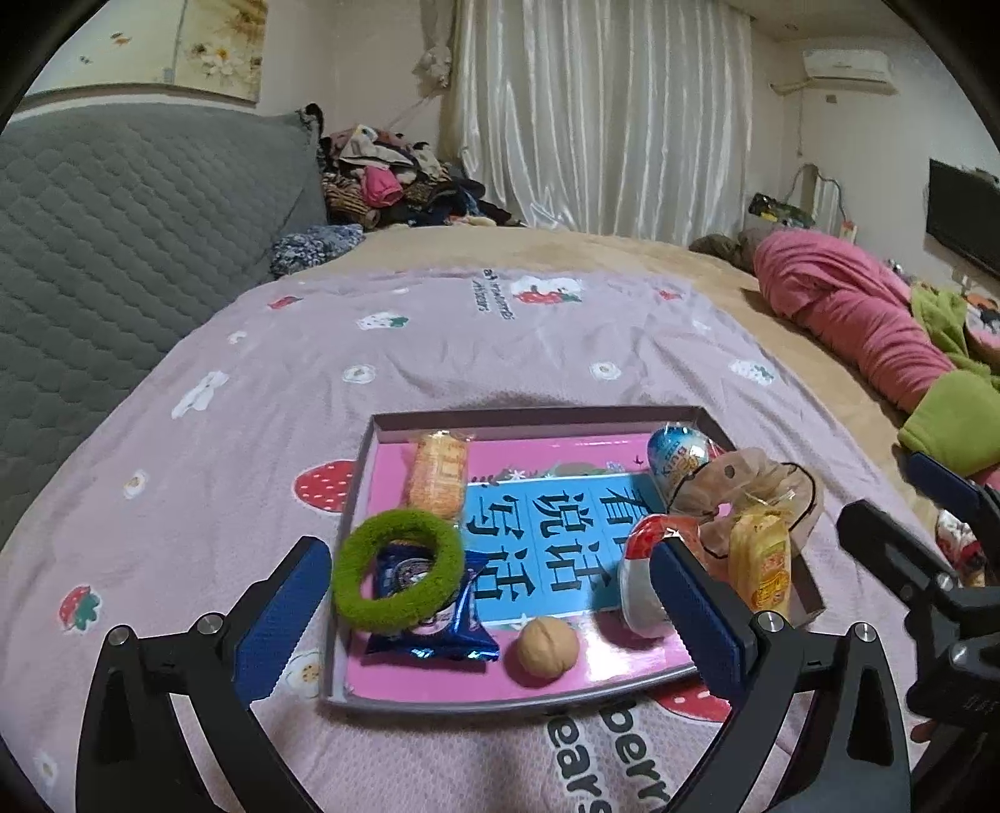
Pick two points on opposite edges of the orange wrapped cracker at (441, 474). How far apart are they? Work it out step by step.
Physical size: about 4.1 cm
Edges: (411, 466), (466, 482)
Apparent size = sqrt((466 - 411)^2 + (482 - 466)^2) = 57 px
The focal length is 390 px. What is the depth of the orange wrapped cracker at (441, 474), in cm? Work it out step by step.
Depth = focal length * physical size / apparent size = 390 * 4.1 / 57 = 28.1 cm
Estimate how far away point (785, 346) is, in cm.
56.3
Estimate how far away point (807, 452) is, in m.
0.317
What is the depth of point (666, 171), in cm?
201.2
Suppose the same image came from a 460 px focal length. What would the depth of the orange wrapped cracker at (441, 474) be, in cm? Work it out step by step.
Depth = focal length * physical size / apparent size = 460 * 4.1 / 57 = 33.1 cm
